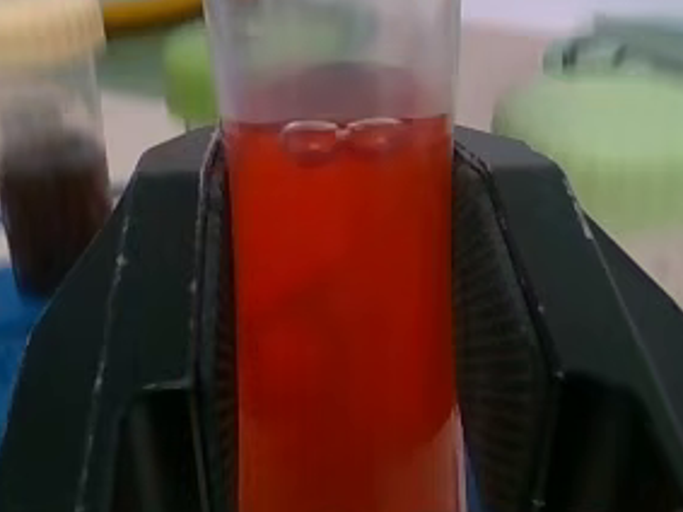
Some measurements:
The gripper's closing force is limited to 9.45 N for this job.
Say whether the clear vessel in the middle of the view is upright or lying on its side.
The clear vessel is upright.

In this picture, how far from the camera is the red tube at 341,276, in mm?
90 millimetres

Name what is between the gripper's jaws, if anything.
A clear tube of red liquid.

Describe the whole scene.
Two black gripper jaws sit on either side of a clear tube with red liquid and a couple of bubbles at its surface. Behind them, out of focus, are a clear container with dark contents and a pale cap on the left, and light green objects on both sides.

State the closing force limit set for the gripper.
The closing force limit is 9.45 N.

